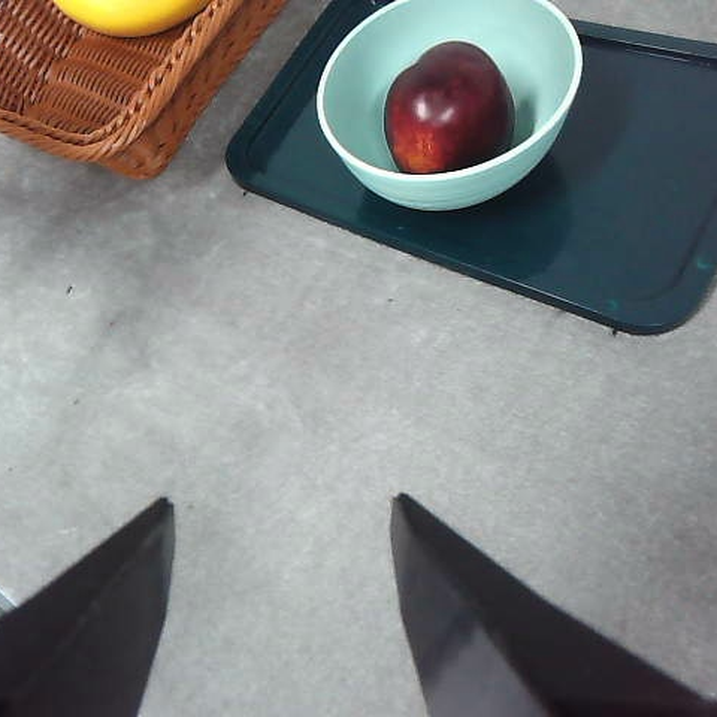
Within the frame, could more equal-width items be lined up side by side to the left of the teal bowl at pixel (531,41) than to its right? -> Yes.
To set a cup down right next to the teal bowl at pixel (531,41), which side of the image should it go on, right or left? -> Right.
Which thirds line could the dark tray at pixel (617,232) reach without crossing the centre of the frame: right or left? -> Right.
